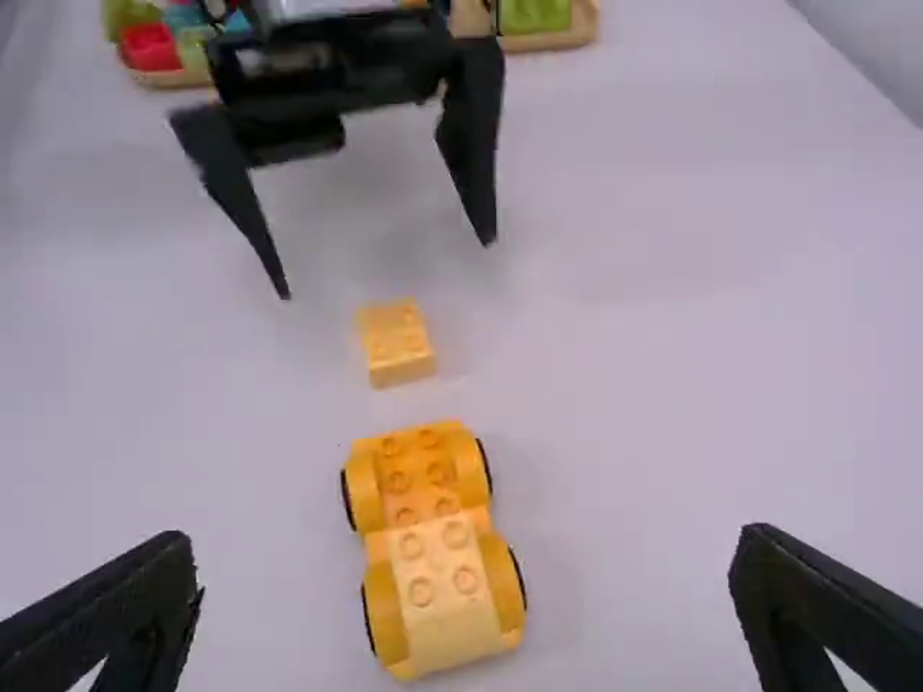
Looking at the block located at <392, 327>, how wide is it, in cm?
It measures about 3.1 cm.
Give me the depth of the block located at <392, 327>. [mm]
That's 279 mm.
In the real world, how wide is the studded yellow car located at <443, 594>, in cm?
Just about 5.0 cm.
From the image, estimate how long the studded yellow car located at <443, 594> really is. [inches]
It measures roughly 3.7 in.
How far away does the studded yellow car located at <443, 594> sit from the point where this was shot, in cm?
Estimated at 19.6 cm.
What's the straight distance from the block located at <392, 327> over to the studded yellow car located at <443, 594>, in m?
Best guess: 0.130 m.
